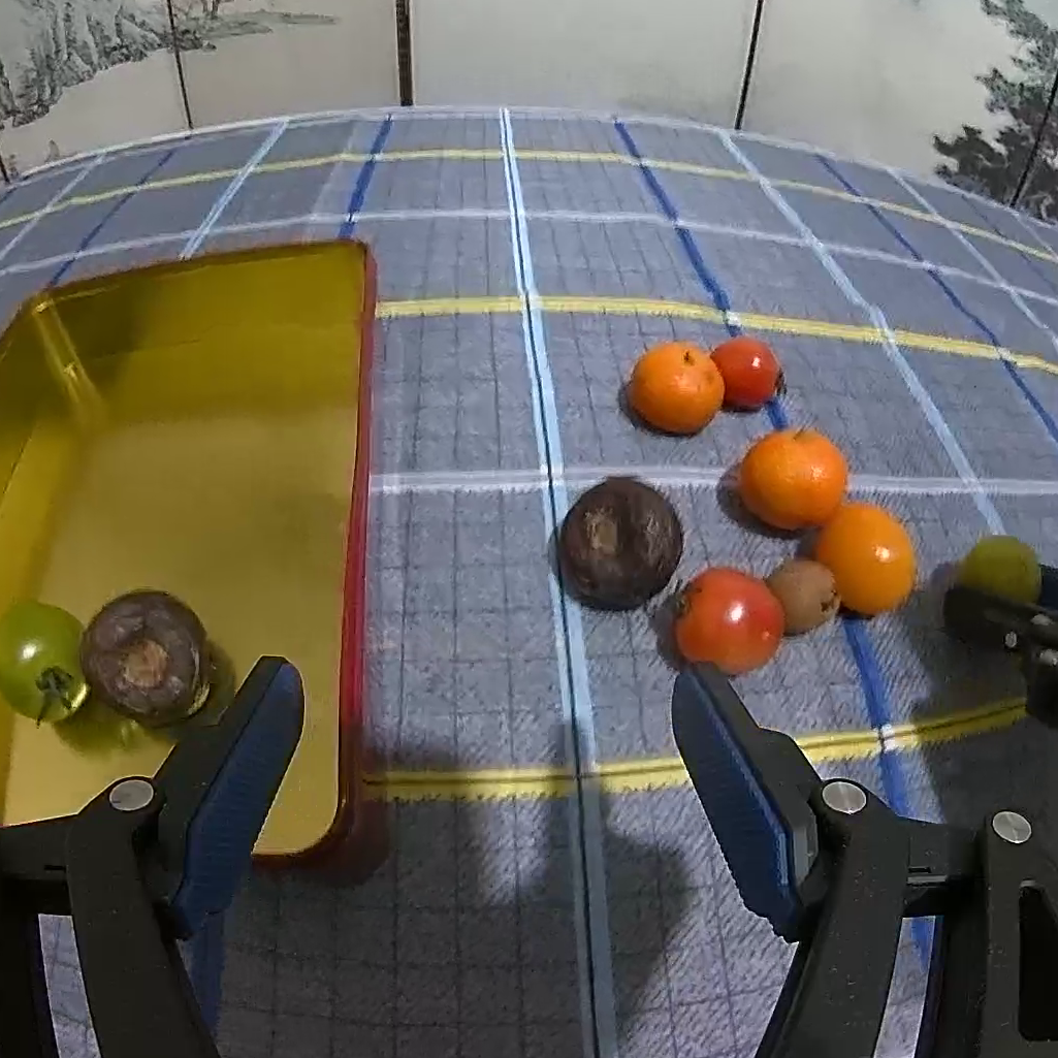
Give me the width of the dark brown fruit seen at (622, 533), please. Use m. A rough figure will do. 0.04 meters
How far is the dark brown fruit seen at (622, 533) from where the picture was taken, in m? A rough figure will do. 0.19 meters
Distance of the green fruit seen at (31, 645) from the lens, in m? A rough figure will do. 0.15 meters
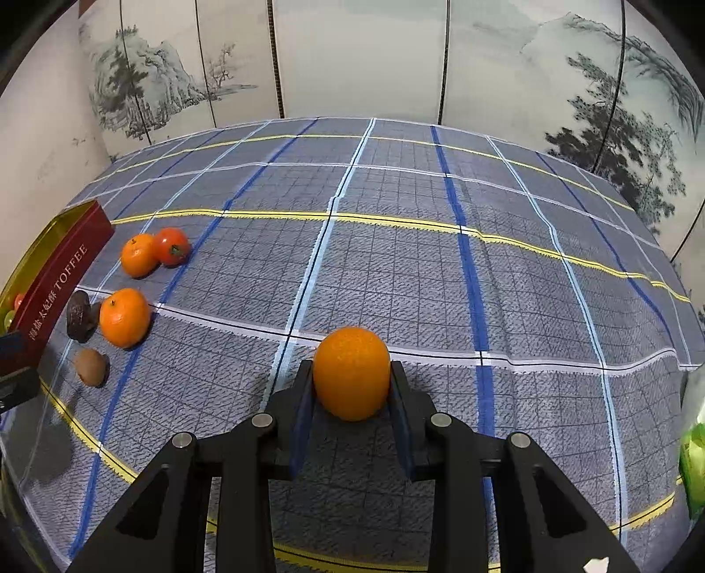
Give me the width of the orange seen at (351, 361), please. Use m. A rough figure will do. 0.03 meters
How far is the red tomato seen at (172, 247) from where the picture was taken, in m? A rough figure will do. 0.17 meters
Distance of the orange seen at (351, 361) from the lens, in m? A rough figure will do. 0.10 meters
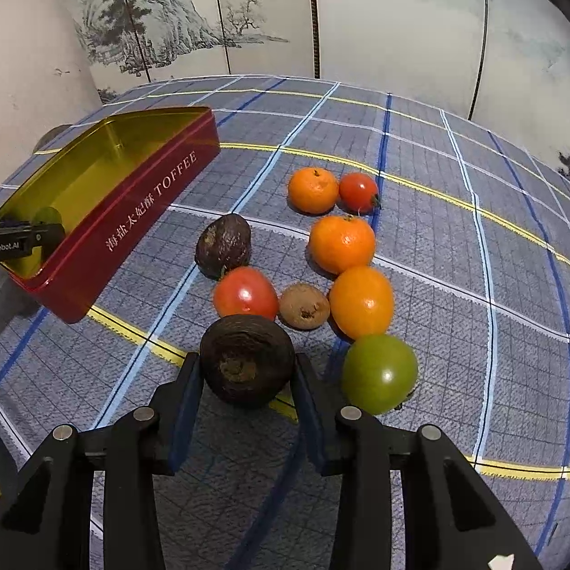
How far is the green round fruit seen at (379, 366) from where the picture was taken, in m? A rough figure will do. 0.10 meters
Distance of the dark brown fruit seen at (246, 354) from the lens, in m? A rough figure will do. 0.10 meters
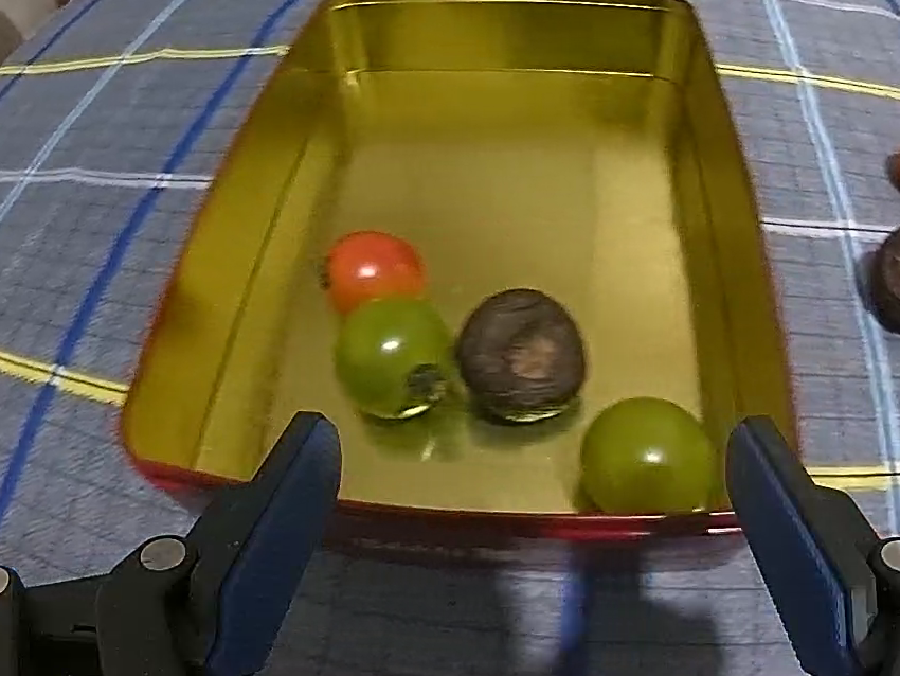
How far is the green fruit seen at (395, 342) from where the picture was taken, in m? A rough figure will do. 0.18 meters
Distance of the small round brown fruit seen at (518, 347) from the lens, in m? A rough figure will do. 0.19 meters
